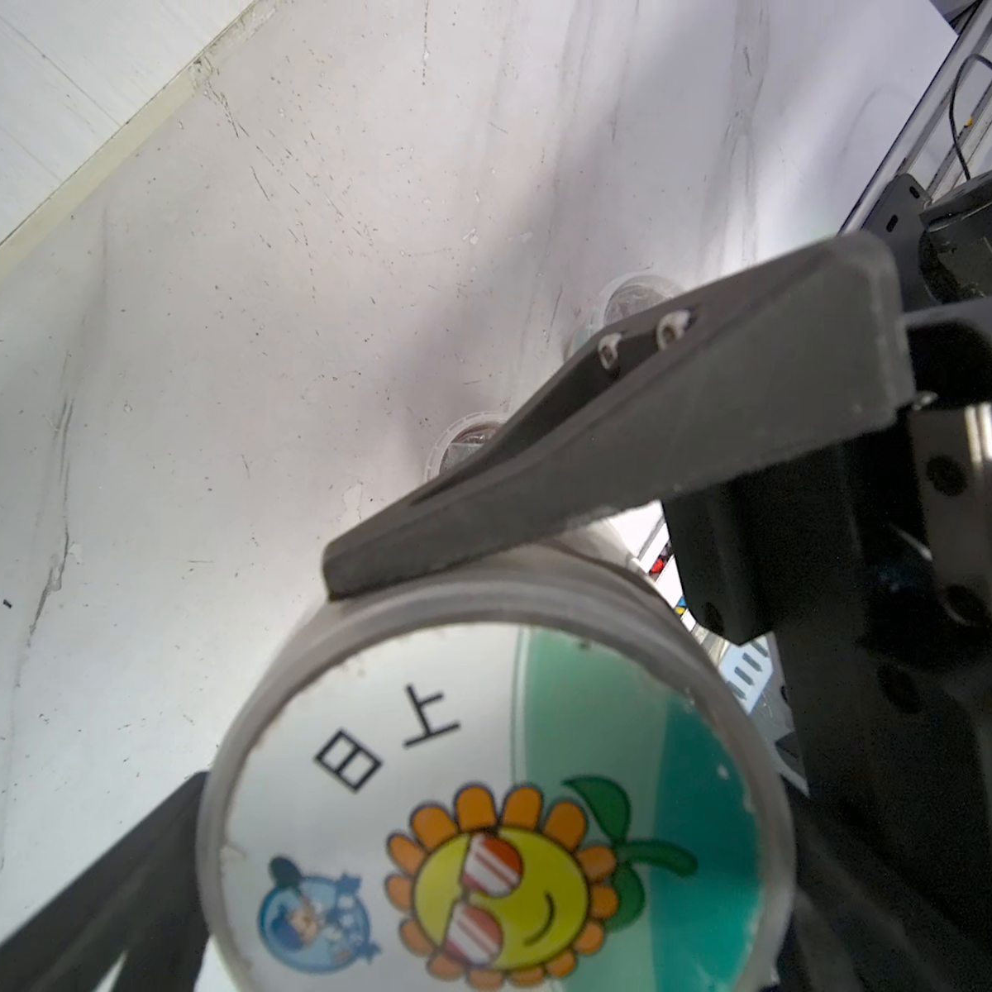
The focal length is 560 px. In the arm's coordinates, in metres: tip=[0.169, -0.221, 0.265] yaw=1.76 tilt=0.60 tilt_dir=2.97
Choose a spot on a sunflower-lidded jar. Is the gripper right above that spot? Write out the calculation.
Sunflower-lidded jar: at (498, 803)
Where the gripper would land: (494, 804)
Error right in the image ≈ -0.004 m
Error up in the image ≈ 0.009 m
Image right, in the arm's axes = (cos(yaw), sin(yaw)) = (cos(1.76), sin(1.76)) = (-0.188, 0.982)
Image up, in the arm's axes = (-sin(yaw), cos(yaw)) = (-0.982, -0.188)
Move = error right × image right + error up × image up = -0.004 × (-0.188, 0.982) + 0.009 × (-0.982, -0.188) = (-0.008, -0.006) m
Goal = tip + move = (0.169, -0.221) + (-0.008, -0.006) = (0.161, -0.227) m
Length of the move = √((-0.008)² + (-0.006)²) = 0.010 m
Lined up (within 0.02 m)? 0.010 < 0.02, so yes
